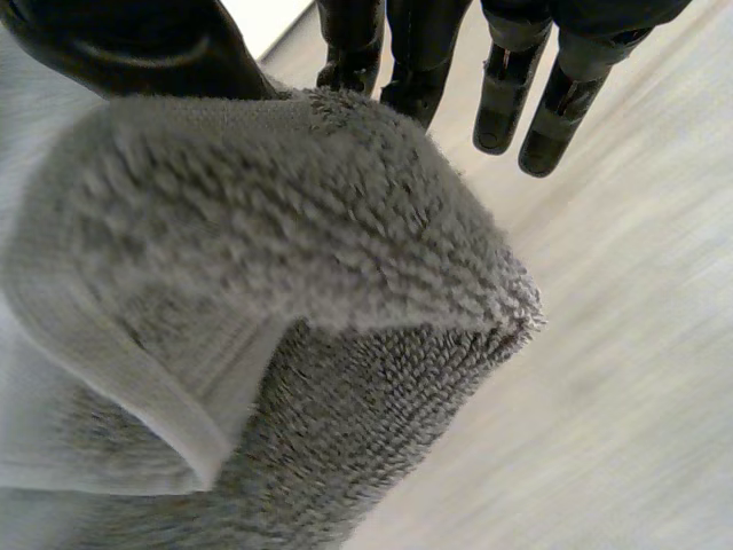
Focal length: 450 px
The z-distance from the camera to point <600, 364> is 50.1 cm.
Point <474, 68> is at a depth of 66.3 cm.
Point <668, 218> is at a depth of 50.8 cm.
